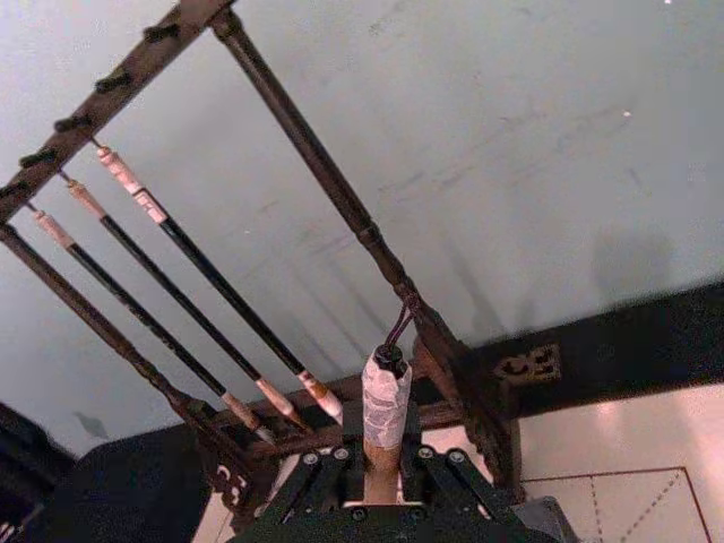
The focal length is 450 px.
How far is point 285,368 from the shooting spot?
0.534 m

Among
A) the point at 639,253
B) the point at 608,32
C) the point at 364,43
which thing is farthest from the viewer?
the point at 639,253

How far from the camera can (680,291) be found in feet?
1.148

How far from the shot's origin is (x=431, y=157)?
0.335m

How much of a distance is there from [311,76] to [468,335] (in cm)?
27.2

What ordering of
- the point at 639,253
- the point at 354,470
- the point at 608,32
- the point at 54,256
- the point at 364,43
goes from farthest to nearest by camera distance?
the point at 54,256 → the point at 639,253 → the point at 364,43 → the point at 608,32 → the point at 354,470

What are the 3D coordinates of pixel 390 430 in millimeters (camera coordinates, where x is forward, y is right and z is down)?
(144, 10, 51)

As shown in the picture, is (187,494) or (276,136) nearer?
(276,136)

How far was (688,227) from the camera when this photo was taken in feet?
1.053

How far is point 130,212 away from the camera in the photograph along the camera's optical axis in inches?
17.49

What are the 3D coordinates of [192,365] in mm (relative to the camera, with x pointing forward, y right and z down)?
(335, -126, 71)

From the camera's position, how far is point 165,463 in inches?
24.09

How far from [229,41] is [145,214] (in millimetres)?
289

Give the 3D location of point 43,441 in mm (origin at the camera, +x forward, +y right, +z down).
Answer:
(844, -604, 325)

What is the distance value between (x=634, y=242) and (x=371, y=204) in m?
0.205

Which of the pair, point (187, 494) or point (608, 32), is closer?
point (608, 32)

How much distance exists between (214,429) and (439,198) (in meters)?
0.282

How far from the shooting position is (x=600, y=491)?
268 millimetres

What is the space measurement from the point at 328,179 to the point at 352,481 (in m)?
0.143

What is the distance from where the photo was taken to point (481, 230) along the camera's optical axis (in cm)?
36.3

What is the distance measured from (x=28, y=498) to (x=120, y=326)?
51.7cm

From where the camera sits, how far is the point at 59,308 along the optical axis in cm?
57.8

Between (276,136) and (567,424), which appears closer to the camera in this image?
(567,424)
